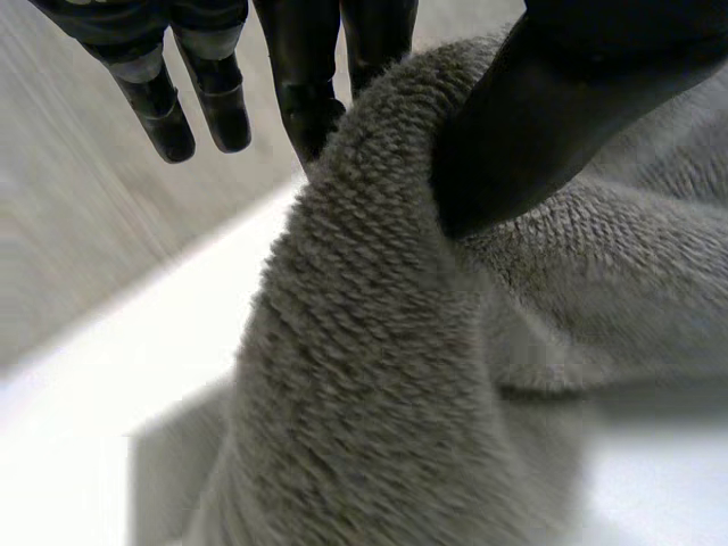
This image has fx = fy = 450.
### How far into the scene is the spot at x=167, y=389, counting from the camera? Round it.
33 centimetres

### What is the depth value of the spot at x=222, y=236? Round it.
63 centimetres

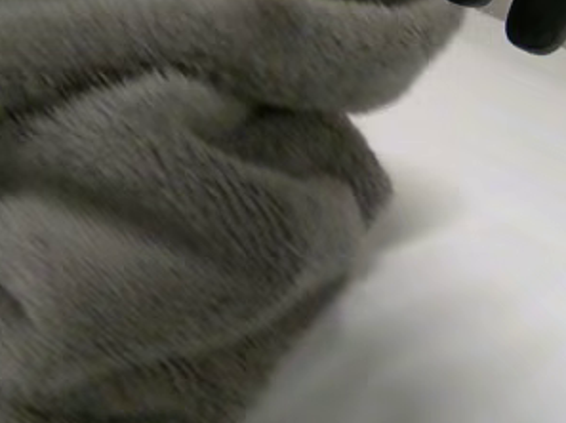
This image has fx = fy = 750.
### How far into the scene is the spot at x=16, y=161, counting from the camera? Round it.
17 centimetres

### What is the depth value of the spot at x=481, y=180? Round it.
39 centimetres

